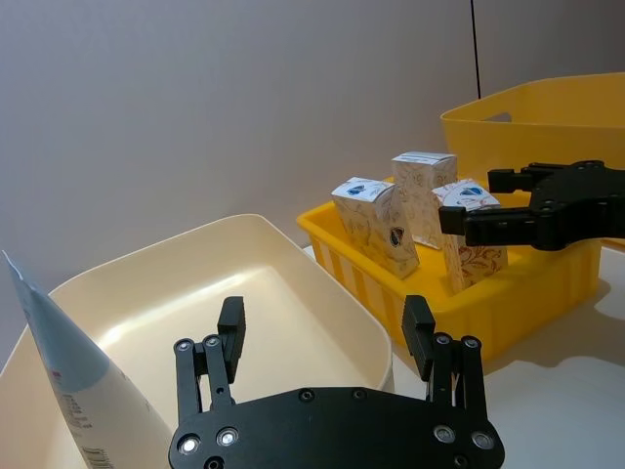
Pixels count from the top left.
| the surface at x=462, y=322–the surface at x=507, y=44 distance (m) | 0.506 |
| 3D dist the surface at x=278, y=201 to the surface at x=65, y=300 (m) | 0.266 |
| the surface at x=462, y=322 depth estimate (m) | 0.247 |
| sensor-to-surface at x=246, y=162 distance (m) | 0.468 |
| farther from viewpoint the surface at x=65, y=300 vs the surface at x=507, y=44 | surface at x=507, y=44 |
